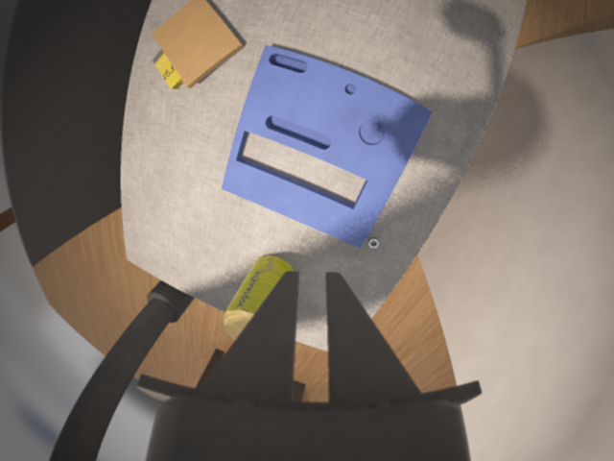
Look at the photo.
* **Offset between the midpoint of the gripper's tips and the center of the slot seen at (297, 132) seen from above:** 6.6cm
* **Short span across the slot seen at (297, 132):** 1.6cm
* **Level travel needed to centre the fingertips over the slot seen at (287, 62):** 13.9cm
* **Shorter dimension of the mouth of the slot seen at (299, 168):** 3.9cm
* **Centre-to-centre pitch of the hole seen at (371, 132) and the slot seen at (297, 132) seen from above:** 8.1cm
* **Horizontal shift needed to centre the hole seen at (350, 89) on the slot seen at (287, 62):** 7.3cm
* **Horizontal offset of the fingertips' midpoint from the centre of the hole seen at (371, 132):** 6.2cm
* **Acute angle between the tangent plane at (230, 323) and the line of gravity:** 90°
